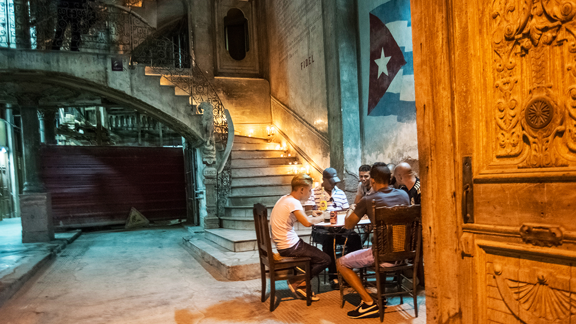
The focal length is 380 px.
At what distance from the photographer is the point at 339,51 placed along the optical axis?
23.8 feet

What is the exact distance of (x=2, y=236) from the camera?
9781 mm

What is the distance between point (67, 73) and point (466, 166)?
8423 mm

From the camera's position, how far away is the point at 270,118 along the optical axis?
12133mm

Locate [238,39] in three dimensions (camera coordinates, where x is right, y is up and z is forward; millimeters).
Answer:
(-1665, 4149, 12914)

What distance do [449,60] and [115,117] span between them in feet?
53.0

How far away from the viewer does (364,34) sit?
703cm

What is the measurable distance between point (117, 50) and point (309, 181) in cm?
661

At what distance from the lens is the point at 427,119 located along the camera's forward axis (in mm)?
2131

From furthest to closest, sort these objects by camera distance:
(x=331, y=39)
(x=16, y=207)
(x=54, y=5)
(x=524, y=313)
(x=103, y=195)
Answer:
(x=16, y=207) > (x=103, y=195) > (x=54, y=5) > (x=331, y=39) > (x=524, y=313)

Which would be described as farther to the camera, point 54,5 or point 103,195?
point 103,195

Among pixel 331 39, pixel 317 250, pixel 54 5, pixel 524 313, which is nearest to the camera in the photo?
pixel 524 313

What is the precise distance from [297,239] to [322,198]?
89cm

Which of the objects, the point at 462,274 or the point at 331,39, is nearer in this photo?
the point at 462,274

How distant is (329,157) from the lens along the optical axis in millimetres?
8016

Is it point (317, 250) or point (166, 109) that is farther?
point (166, 109)

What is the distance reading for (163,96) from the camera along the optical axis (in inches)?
337

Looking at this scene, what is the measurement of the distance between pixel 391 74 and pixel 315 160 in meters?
3.09

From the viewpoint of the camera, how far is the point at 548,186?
5.38 feet

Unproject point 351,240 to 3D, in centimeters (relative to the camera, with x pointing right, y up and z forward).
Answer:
(81, -100, 483)

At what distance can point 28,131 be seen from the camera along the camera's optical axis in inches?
348

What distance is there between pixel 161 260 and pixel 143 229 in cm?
520

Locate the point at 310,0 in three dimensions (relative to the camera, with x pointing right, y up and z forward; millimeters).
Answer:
(501, 3606, 8523)
